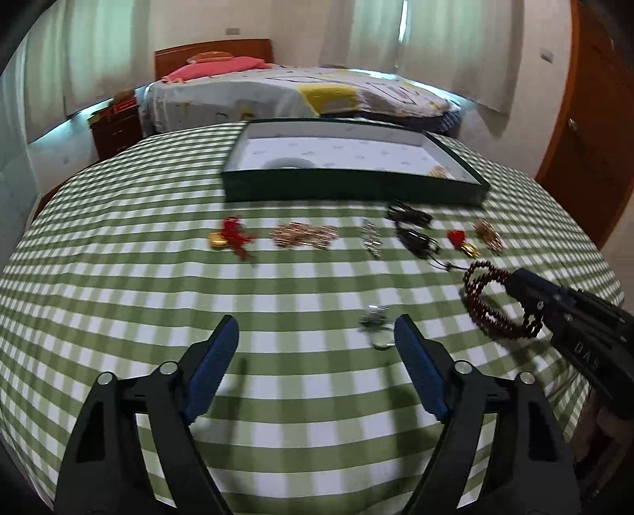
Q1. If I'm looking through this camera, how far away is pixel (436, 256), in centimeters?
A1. 20.3 centimeters

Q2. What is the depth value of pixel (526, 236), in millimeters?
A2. 247 millimeters

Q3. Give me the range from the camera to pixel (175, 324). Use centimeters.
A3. 14.0 centimeters

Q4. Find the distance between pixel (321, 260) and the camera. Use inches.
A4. 7.5 inches

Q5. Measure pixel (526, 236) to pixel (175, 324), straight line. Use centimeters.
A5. 40.8 centimeters

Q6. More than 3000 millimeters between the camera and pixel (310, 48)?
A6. no

